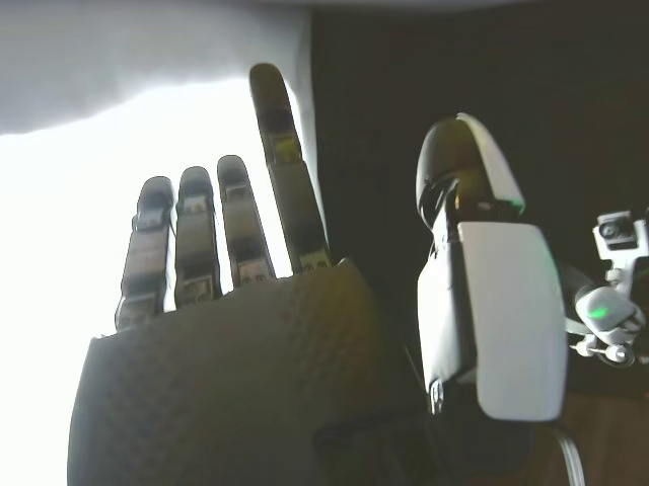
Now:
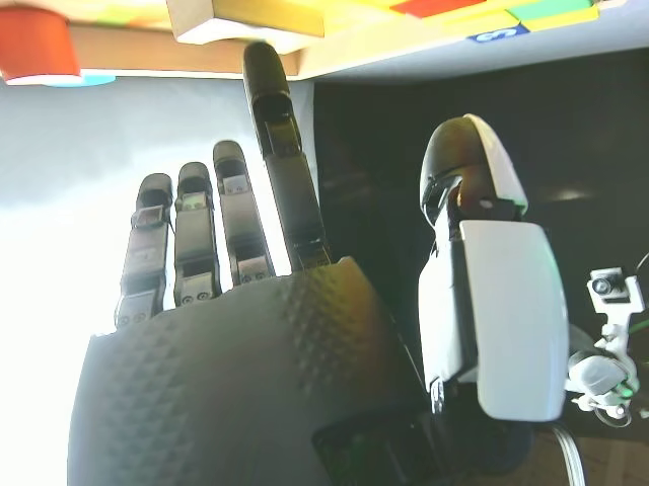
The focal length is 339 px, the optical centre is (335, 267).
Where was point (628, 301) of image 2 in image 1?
[635, 245]
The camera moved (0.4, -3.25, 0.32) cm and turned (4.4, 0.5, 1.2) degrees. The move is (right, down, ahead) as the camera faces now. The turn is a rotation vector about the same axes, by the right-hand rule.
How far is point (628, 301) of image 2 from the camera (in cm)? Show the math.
Match in image 1: (635, 245)
Lens distortion: too large to triangulate
Estimated depth ≈ 29.6 cm
